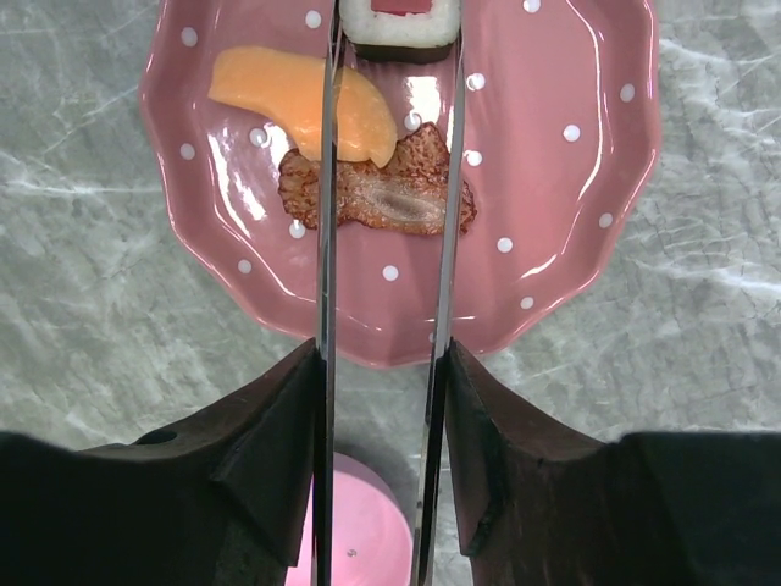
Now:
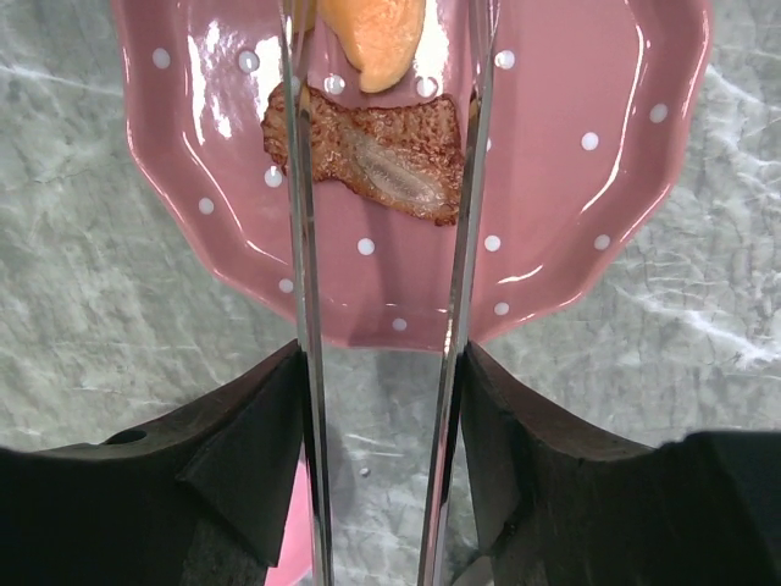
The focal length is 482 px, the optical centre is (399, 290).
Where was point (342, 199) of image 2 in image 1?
[360, 236]
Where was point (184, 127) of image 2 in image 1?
[215, 203]
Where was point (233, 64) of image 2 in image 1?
[246, 141]
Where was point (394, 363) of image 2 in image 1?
hidden
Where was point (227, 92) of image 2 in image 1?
[245, 166]
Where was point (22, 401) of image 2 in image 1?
hidden
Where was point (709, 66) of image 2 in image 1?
[665, 41]
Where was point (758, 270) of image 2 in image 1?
[774, 215]
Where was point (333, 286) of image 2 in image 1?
[369, 315]
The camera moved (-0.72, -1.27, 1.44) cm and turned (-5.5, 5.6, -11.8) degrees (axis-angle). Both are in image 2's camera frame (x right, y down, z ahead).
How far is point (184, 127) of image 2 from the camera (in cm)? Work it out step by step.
In image 1: (215, 203)
Lens distortion: small
Corrected for the turn = (215, 203) rotated by (5.5, -5.6, 11.8) degrees = (182, 106)
Shift in y = 106 − 127 = -21 px
Pixels from centre = 106 − 290 = -184 px
Depth = (focal length × move down − pixels from centre × move ahead) ÷ shift = (482 × (-1.27) − (-184) × 1.44) ÷ (-21) = (-612.14 − (-264.96)) ÷ (-21) = -347.18 ÷ (-21) = 16.5 cm
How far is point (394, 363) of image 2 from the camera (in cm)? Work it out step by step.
In image 1: hidden, so can't triangulate
Depth ≈ 21.8 cm
